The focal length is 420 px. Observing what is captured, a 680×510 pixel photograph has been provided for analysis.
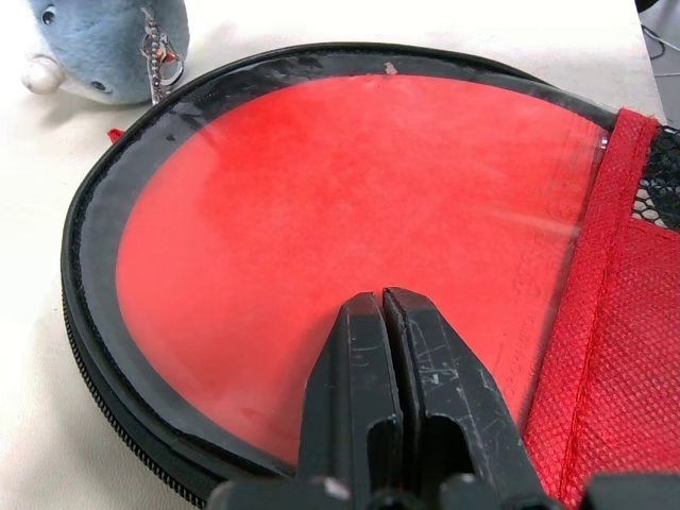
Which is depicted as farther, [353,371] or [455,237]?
[455,237]

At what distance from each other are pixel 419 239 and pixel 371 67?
0.09m

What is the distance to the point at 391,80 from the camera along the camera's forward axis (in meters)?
0.17

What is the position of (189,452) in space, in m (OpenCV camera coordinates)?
(-0.030, 0.039, 0.083)

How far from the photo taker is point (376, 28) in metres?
0.23

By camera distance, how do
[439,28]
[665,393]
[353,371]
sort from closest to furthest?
1. [353,371]
2. [665,393]
3. [439,28]

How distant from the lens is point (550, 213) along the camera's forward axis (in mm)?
121

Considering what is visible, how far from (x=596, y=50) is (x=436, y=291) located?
0.564 feet

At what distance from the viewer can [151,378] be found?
96 millimetres

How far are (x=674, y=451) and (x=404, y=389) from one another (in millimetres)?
60

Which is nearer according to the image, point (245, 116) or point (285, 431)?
point (285, 431)

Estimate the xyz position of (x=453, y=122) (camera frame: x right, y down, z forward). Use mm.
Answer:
(41, -49, 150)

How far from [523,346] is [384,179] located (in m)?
0.07

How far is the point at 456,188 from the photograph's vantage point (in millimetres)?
132

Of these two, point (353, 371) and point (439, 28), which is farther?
point (439, 28)

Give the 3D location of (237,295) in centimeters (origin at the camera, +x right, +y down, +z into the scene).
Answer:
(-2.7, 1.0, 11.1)

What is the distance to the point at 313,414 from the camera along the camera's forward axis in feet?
0.20

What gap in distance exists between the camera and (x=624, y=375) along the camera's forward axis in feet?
0.30

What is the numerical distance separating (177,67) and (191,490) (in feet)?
0.62

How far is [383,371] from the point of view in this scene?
6.6 centimetres

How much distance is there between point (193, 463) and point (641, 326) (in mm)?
104

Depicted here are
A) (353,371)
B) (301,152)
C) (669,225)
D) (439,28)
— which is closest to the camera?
(353,371)

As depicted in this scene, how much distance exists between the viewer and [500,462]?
54 mm
